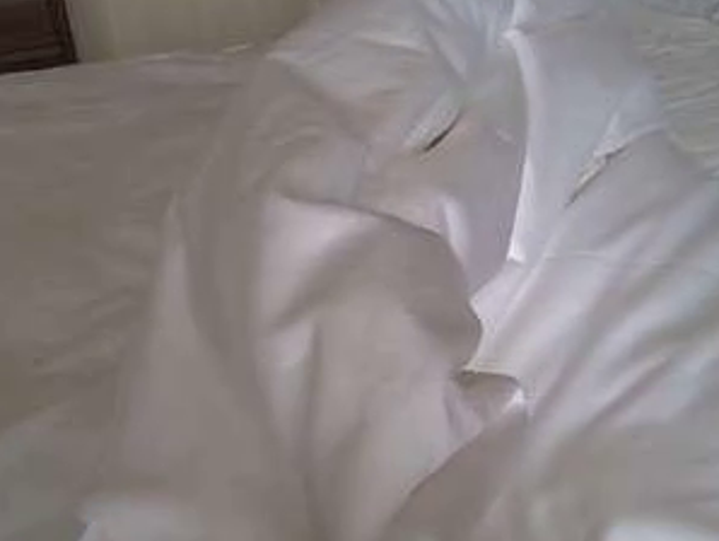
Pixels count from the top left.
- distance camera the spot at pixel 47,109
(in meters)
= 1.321
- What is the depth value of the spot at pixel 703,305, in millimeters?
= 441
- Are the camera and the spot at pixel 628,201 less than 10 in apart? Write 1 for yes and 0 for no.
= 0
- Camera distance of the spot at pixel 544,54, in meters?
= 0.565
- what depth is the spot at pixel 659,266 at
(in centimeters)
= 46.9
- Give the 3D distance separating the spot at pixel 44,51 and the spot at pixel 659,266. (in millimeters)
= 2965
